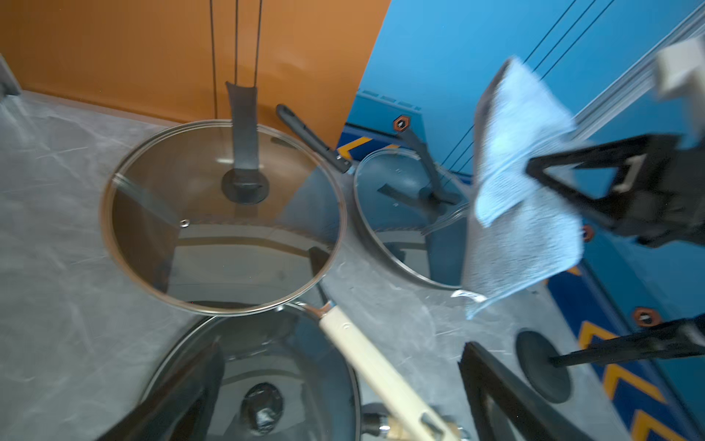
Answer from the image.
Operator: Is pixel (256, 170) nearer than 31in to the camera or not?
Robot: Yes.
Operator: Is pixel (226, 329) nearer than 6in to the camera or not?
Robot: No.
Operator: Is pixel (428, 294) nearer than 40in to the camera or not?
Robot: Yes.
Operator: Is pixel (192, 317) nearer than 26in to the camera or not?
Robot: Yes.
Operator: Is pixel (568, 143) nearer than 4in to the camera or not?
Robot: No.
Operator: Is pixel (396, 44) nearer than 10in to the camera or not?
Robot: No.
